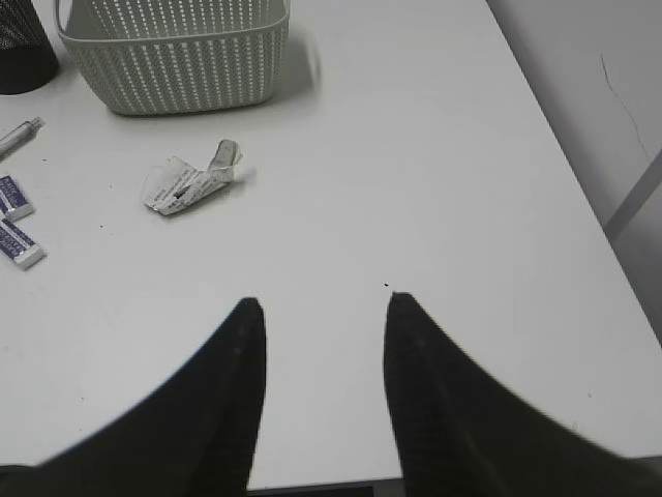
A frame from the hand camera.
<question>If the camera-carrying gripper advances 0.26 metres, do the fingertips travel past the point even with the basket at [176, 62]?</question>
<answer>No.</answer>
<question>Which way — left or right — should the gripper slide to line up with the waste paper at [191, 181]?</question>
<answer>Left.</answer>
<question>Tell me: right or left, which direction moves the gripper away from the basket at [176, 62]?</question>
<answer>Right.</answer>
<question>To get to the waste paper at [191, 181], does the basket at [176, 62] need to travel up or down in the frame?</question>
<answer>Down.</answer>
